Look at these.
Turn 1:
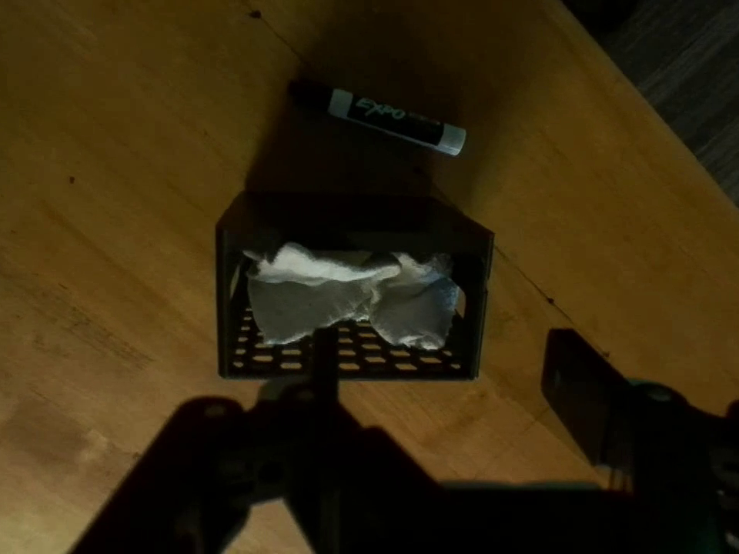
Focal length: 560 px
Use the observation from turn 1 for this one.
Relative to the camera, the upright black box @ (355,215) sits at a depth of 316mm.
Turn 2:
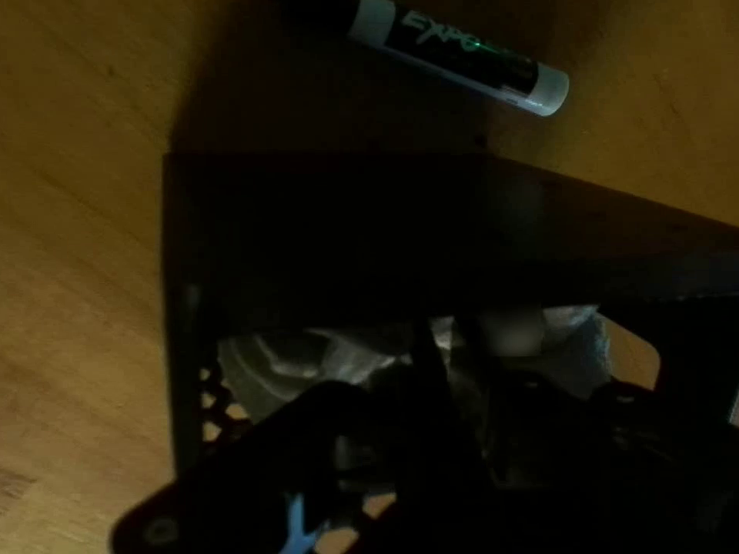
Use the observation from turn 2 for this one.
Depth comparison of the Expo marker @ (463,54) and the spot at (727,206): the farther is the spot at (727,206).
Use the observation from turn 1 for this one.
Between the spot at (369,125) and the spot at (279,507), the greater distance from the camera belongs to the spot at (279,507).
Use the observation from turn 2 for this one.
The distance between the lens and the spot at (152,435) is 243mm.
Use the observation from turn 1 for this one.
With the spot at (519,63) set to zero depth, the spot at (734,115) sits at 970mm.
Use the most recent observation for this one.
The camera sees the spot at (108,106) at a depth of 194mm.
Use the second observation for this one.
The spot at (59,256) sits 205mm from the camera.
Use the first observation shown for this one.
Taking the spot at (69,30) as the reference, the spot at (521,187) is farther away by 64mm.
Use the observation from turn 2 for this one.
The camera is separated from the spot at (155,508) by 81mm.
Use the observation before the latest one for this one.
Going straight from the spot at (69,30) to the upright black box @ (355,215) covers 220mm.
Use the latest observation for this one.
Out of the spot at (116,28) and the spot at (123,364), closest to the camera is the spot at (116,28).
